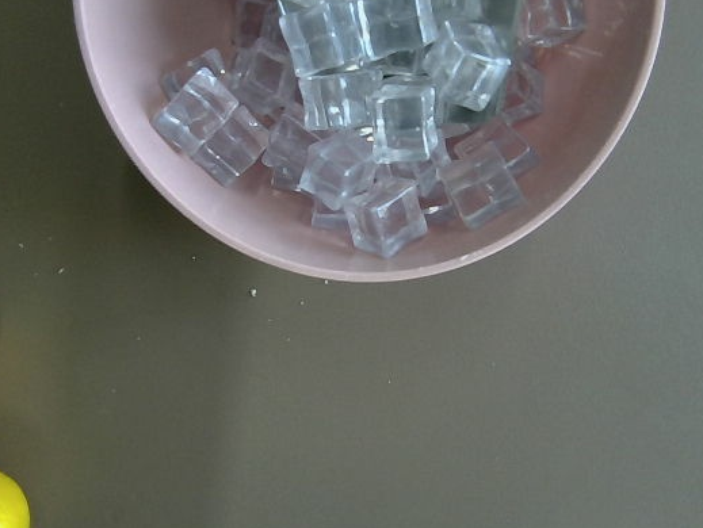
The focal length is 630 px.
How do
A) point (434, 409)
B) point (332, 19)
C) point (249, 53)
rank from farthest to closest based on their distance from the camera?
point (434, 409) → point (249, 53) → point (332, 19)

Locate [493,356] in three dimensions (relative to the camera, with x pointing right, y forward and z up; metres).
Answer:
(0.074, 0.330, -0.048)

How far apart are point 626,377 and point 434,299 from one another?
109 millimetres

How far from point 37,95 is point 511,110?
0.228m

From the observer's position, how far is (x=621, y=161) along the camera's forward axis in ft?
1.035

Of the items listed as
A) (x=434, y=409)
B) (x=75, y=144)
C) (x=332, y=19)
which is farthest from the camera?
(x=434, y=409)

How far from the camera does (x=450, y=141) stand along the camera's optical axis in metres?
0.253

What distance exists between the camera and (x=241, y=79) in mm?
248

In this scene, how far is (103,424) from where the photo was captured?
1.084 feet

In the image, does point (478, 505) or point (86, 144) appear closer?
point (86, 144)

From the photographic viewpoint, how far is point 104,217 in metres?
0.314

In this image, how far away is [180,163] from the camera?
9.54 inches

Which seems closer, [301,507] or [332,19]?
[332,19]

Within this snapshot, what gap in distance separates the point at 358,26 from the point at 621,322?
0.210m

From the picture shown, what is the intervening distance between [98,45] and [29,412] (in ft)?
0.685

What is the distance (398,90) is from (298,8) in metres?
0.047

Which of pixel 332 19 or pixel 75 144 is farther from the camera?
pixel 75 144

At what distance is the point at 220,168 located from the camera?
0.252 meters

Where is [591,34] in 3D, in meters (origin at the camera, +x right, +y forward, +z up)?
(0.095, 0.247, 0.091)

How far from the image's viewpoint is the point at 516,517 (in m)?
0.343

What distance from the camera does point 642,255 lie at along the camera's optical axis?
323mm

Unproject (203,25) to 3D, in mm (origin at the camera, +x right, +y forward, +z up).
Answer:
(-66, 277, 108)

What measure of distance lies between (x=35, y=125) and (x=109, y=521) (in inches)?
8.36
